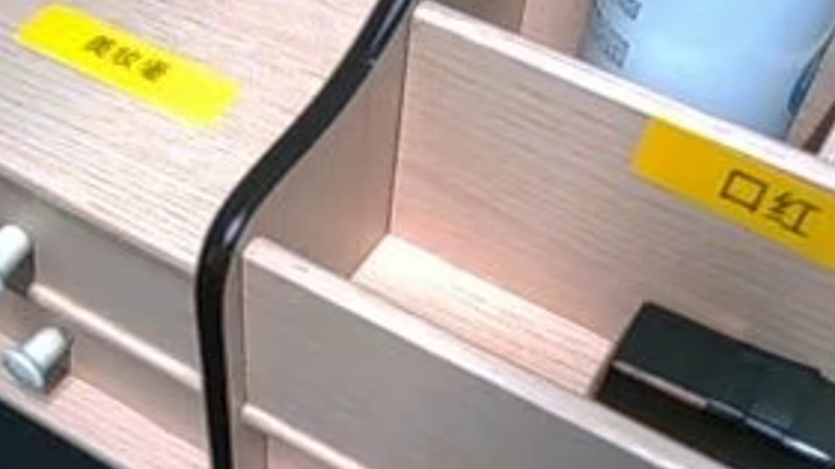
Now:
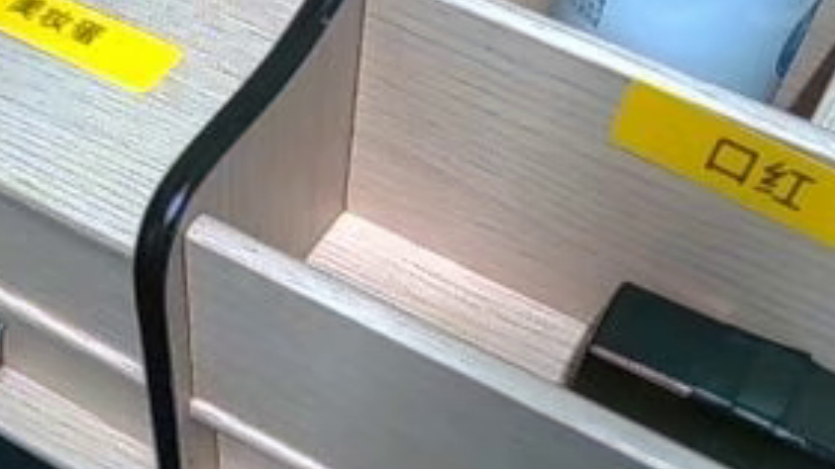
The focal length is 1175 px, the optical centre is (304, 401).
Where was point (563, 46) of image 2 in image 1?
[588, 86]
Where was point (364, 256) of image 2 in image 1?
[405, 276]
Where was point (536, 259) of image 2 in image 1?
[565, 281]
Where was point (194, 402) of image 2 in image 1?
[247, 409]
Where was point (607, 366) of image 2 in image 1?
[629, 380]
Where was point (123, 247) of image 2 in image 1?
[185, 266]
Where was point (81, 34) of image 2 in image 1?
[148, 71]
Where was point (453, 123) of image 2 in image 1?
[488, 154]
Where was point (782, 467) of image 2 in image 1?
out of view
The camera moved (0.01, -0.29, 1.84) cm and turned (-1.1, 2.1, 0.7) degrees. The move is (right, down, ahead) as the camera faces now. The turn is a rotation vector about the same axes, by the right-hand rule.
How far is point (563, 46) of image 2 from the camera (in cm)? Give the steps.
Match in image 1: (588, 86)
Lens distortion: small
Corrected for the turn = (588, 86) rotated by (1.1, -2.1, -0.7) degrees = (540, 61)
Disparity in x = 540 − 563 = -23 px
Pixels from centre = 540 − 304 = 236 px
Depth = (focal length × move right − pixels from centre × move ahead) ÷ disparity = (1175 × 0.01 − 236 × 1.84) ÷ (-23) = (11.75 − 434.24) ÷ (-23) = -422.49 ÷ (-23) = 18.4 cm
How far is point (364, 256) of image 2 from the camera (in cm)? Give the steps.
Match in image 1: (405, 276)
Lens distortion: small
Corrected for the turn = (405, 276) rotated by (1.1, -2.1, -0.7) degrees = (360, 253)
Disparity in x = 360 − 364 = -4 px, too small to triangulate
Depth by eye ≈ 23.9 cm
